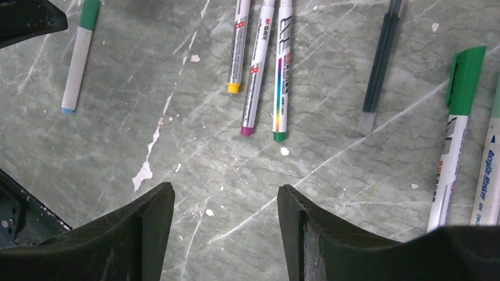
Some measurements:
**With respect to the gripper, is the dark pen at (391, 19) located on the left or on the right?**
right

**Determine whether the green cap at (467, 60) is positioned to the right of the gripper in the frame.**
yes

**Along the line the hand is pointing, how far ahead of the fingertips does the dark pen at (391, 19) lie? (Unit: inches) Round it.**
4in

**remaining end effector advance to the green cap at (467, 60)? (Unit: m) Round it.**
0.07m

